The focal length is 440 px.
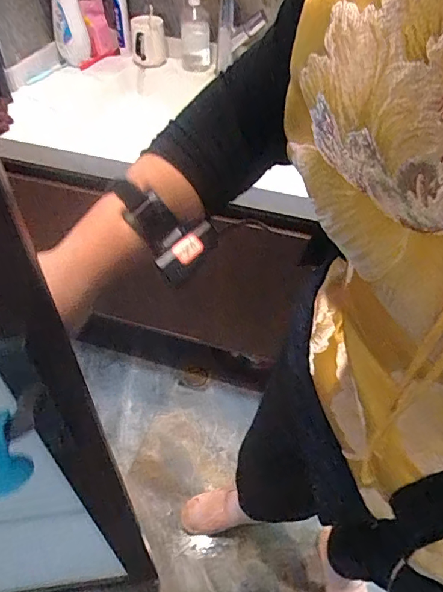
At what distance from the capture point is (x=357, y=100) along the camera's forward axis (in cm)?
18.1

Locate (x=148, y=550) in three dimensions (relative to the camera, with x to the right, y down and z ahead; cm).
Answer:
(-18.3, 63.5, 110.8)

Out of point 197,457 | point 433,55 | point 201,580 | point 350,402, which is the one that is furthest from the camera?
point 197,457

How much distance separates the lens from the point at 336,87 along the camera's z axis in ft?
0.605

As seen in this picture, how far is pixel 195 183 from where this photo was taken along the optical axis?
0.420 meters

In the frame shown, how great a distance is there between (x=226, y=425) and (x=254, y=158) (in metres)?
1.064

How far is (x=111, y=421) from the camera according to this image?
1.357 meters

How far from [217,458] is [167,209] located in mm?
1033

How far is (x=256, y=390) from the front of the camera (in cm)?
142.9

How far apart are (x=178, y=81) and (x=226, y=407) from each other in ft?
3.240

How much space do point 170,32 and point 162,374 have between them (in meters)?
1.009

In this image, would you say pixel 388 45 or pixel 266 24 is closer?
pixel 388 45

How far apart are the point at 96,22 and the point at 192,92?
1.100 ft

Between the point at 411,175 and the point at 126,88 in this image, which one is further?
the point at 126,88

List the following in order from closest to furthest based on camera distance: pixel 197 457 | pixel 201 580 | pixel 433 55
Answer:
1. pixel 433 55
2. pixel 201 580
3. pixel 197 457

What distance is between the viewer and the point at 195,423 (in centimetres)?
136.2

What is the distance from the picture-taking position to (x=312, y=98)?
0.638 ft

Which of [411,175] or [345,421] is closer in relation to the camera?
[411,175]

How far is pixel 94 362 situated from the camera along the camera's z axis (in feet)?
4.745

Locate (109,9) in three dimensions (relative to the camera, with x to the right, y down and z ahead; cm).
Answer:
(-30.0, -76.4, 118.5)

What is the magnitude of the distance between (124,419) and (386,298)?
128.3cm

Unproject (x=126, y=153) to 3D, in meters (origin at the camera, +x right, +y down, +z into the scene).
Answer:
(-0.298, -0.447, 1.395)

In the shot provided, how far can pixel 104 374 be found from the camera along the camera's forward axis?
1.438 meters
